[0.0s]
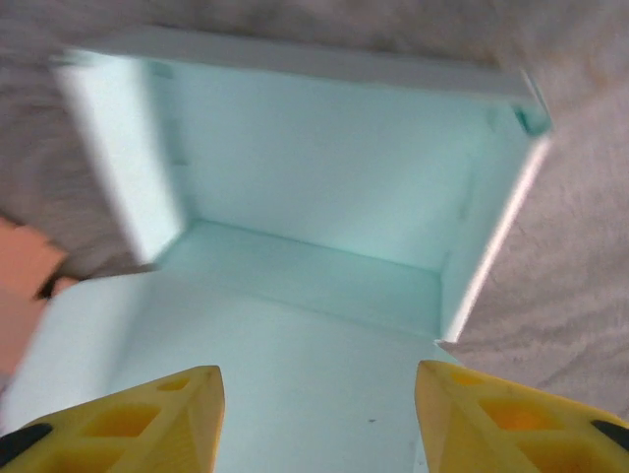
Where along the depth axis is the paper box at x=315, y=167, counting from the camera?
Seen from the camera, the paper box at x=315, y=167 lies at a depth of 178 mm.
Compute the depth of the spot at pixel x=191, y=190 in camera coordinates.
From the viewpoint of this photo, the spot at pixel x=191, y=190 is 208 mm away.
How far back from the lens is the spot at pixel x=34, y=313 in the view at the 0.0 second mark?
In camera coordinates, the spot at pixel x=34, y=313 in the view at the 0.0 second mark has a depth of 326 mm.
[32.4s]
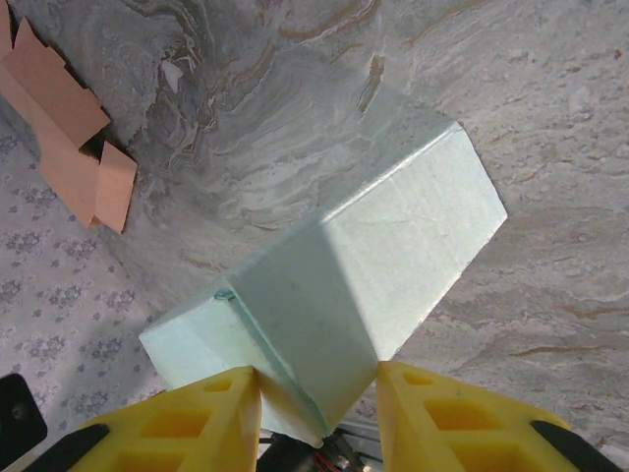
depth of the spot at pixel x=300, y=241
Seen from the camera, the spot at pixel x=300, y=241 lies at a depth of 92 mm.
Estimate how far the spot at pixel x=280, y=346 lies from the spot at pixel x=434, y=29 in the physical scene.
From the spot at pixel x=434, y=29 to the spot at pixel x=280, y=346 it is 108 mm.
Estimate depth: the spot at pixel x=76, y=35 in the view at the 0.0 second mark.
The spot at pixel x=76, y=35 in the view at the 0.0 second mark lies at roughly 168 mm from the camera.
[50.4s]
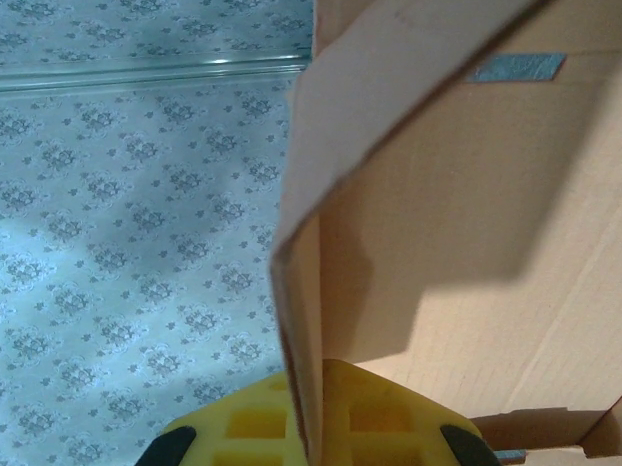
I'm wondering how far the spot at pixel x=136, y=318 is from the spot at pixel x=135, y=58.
The spot at pixel x=135, y=58 and the spot at pixel x=136, y=318 are 416 mm apart.
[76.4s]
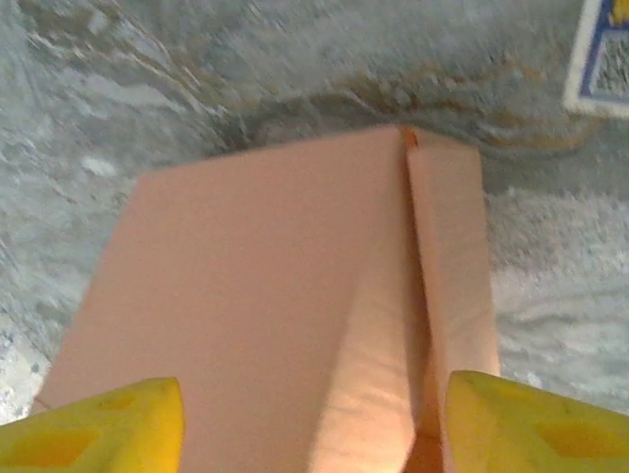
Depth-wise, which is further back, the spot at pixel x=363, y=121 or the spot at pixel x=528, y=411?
Ranking the spot at pixel x=363, y=121 and the spot at pixel x=528, y=411 by depth, the farther comes out as the spot at pixel x=363, y=121.
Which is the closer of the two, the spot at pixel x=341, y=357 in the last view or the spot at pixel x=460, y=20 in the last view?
Comparing the spot at pixel x=341, y=357 in the last view and the spot at pixel x=460, y=20 in the last view, the smaller distance from the camera belongs to the spot at pixel x=341, y=357 in the last view.
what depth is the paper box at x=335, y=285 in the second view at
The depth at the paper box at x=335, y=285 in the second view is 95 mm.
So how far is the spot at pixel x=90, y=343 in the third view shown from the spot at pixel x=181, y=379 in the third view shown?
The spot at pixel x=90, y=343 in the third view shown and the spot at pixel x=181, y=379 in the third view shown sit about 152 mm from each other.
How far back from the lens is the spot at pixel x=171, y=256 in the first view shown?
The depth at the spot at pixel x=171, y=256 in the first view shown is 201 mm.
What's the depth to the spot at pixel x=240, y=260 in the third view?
Seen from the camera, the spot at pixel x=240, y=260 in the third view lies at a depth of 647 mm.
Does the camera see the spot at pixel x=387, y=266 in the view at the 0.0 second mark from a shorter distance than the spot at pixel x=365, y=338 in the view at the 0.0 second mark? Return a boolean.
false
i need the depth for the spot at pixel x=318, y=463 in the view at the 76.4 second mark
The range from the camera to the spot at pixel x=318, y=463 in the view at the 76.4 second mark is 106 mm.
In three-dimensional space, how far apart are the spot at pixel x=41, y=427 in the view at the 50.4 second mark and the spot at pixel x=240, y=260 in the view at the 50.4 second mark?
The spot at pixel x=240, y=260 in the view at the 50.4 second mark lies at a distance from the spot at pixel x=41, y=427 in the view at the 50.4 second mark of about 391 mm.
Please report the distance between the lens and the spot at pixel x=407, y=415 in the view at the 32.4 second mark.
The spot at pixel x=407, y=415 in the view at the 32.4 second mark has a depth from the camera of 66 mm.
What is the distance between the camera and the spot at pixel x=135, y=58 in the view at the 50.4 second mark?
From the look of it, the spot at pixel x=135, y=58 in the view at the 50.4 second mark is 623 mm from the camera.
